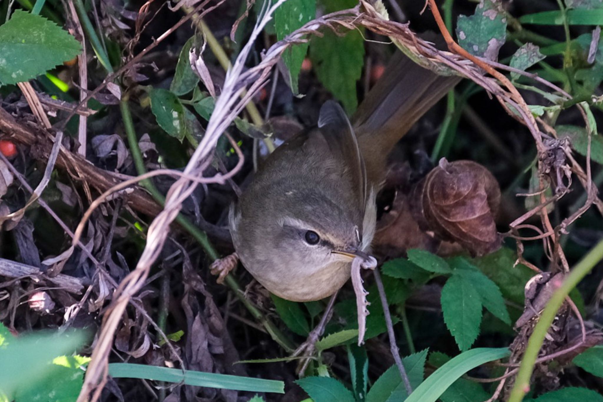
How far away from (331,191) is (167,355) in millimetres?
1167

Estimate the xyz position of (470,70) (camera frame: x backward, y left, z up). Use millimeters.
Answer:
(-2373, -646, 499)

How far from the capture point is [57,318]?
2590 millimetres

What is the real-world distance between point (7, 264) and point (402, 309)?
179 centimetres

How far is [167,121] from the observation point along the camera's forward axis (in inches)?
106

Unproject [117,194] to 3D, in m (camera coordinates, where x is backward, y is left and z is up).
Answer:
(-2.74, 0.81, 0.03)

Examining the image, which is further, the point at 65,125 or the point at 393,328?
the point at 393,328

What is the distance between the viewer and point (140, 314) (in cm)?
261

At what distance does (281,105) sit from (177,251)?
1240 millimetres

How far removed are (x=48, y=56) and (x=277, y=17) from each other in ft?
2.82

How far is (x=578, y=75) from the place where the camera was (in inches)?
111

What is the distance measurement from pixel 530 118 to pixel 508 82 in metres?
0.16

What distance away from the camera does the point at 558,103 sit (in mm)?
2650

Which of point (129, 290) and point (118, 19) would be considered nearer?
point (129, 290)

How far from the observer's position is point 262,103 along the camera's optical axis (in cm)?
370

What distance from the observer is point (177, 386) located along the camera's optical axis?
2535 millimetres

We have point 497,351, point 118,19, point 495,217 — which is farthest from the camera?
point 495,217

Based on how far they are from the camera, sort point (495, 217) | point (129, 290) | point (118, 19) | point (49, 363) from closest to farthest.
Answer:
point (129, 290), point (49, 363), point (118, 19), point (495, 217)

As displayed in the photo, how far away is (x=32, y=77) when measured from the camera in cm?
220

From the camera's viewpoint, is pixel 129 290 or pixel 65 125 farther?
pixel 65 125

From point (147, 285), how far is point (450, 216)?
1.55 meters

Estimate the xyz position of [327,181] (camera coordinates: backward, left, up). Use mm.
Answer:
(-3268, -139, 101)

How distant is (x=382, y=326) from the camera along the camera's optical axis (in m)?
2.78
